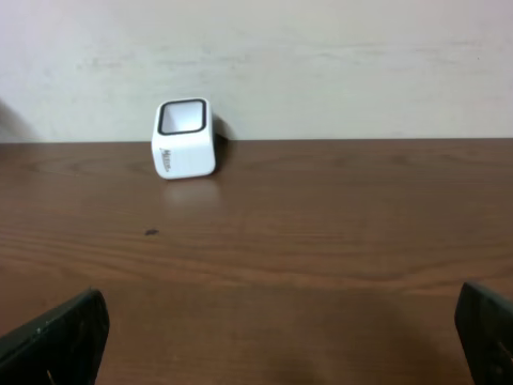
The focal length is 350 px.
**Question:** Tell me the sideways distance I'd have to cover to line up with the scanner. Tell me briefly.
**Answer:** 132 millimeters to the left or so.

**Question:** How far should I advance the hand so its fingertips are level with the scanner? Tell me briefly.
**Answer:** That'd be 401 millimeters.

